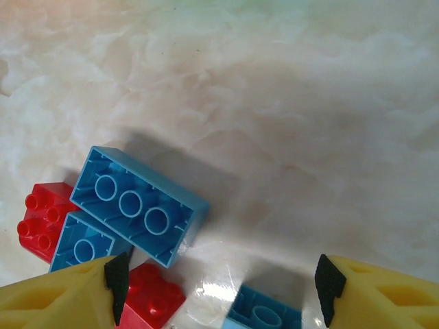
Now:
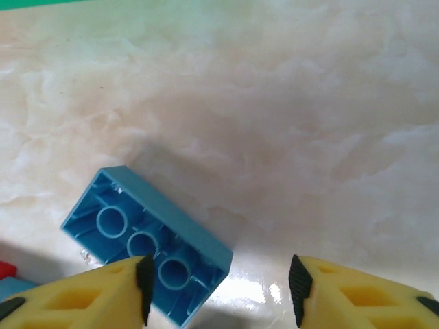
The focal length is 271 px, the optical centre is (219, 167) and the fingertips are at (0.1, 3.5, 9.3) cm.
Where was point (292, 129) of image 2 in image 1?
[374, 98]
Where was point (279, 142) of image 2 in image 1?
[359, 108]
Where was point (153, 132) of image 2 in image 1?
[240, 92]
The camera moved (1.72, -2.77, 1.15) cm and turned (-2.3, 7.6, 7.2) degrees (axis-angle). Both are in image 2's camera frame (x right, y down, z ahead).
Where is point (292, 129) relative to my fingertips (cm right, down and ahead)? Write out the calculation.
In image 1: (374, 98)
Lens distortion: small
Corrected for the turn = (374, 98) rotated by (2.3, -7.6, -7.2) degrees = (321, 75)
Parallax in y = 75 − 129 = -54 px
Pixels from centre = 75 − 167 = -92 px
Depth = (focal length × move down − pixels from centre × move ahead) ÷ parallax = (271 × (-2.77) − (-92) × 1.15) ÷ (-54) = (-750.67 − (-105.8)) ÷ (-54) = -644.87 ÷ (-54) = 11.9 cm
Right of the camera = (x − centre x) × depth ÷ focal length = (292 − 219) × 11.9 ÷ 271 = 3.2 cm
Down from the camera = (y − centre y) × depth ÷ focal length = (129 − 167) × 11.9 ÷ 271 = -1.7 cm
Offset = (right, down, depth) − fingertips = (3.2, -1.7, 11.9) − (0.1, 3.5, 9.3) = (3.1, -5.2, 2.6) cm
Is that point where the fingertips would close? no
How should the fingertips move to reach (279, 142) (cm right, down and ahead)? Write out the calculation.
In image 1: (359, 108)
Lens distortion: small
Corrected for the turn = (359, 108) rotated by (2.3, -7.6, -7.2) degrees = (309, 86)
Parallax in y = 86 − 142 = -56 px
Pixels from centre = 86 − 167 = -81 px
Depth = (focal length × move down − pixels from centre × move ahead) ÷ parallax = (271 × (-2.77) − (-81) × 1.15) ÷ (-56) = (-750.67 − (-93.15)) ÷ (-56) = -657.52 ÷ (-56) = 11.7 cm
Right of the camera = (x − centre x) × depth ÷ focal length = (279 − 219) × 11.7 ÷ 271 = 2.6 cm
Down from the camera = (y − centre y) × depth ÷ focal length = (142 − 167) × 11.7 ÷ 271 = -1.1 cm
Offset = (right, down, depth) − fingertips = (2.6, -1.1, 11.7) − (0.1, 3.5, 9.3) = (2.5, -4.6, 2.4) cm
Is that point where the fingertips would close? no
